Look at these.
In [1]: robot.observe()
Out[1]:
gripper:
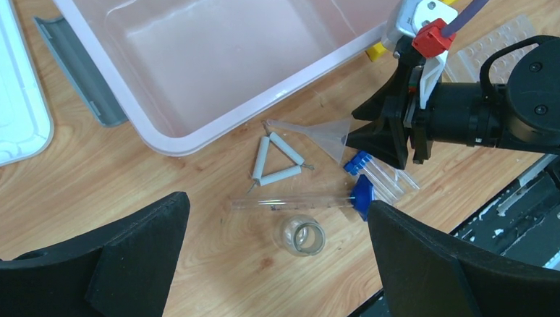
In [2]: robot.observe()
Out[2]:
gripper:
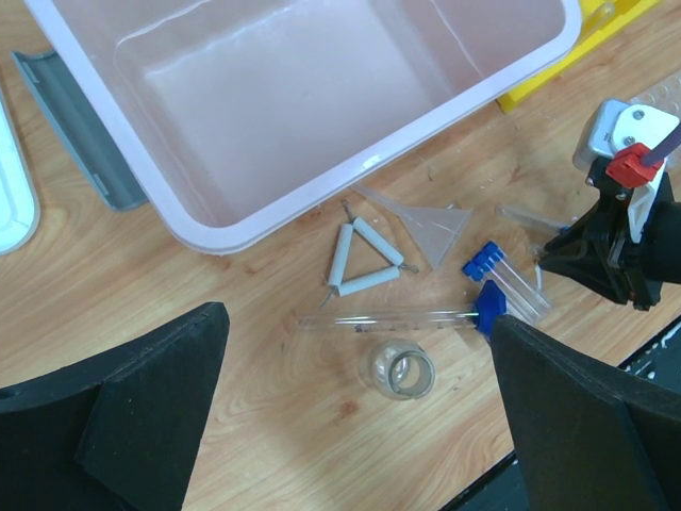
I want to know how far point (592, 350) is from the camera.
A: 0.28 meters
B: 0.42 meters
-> B: 0.42 meters
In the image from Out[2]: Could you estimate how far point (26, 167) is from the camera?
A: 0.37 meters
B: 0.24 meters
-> A: 0.37 meters
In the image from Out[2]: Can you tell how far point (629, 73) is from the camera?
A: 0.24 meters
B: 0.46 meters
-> B: 0.46 meters
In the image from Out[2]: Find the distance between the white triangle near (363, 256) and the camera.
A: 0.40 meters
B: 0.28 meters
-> A: 0.40 meters
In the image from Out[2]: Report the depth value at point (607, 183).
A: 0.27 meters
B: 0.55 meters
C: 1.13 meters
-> A: 0.27 meters
